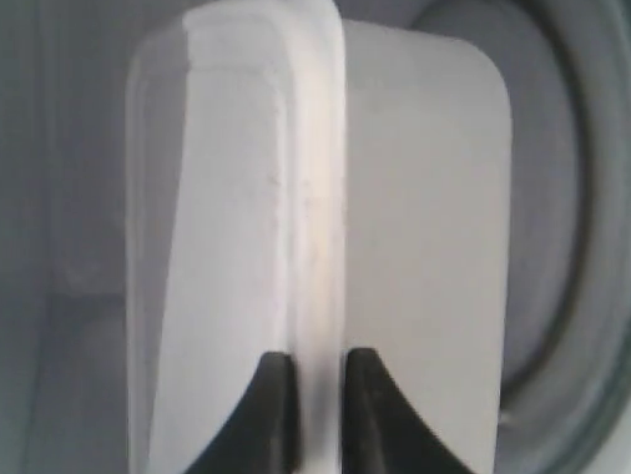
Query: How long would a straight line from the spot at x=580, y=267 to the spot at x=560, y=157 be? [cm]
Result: About 3.5 centimetres apart.
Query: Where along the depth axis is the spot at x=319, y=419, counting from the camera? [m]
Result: Depth: 0.111 metres.
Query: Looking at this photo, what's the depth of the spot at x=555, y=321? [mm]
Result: I'd estimate 195 millimetres.
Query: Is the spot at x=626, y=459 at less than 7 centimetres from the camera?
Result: nope
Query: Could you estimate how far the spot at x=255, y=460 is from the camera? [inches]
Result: Estimated at 3.1 inches.
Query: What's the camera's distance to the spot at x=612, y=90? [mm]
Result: 174 millimetres from the camera.
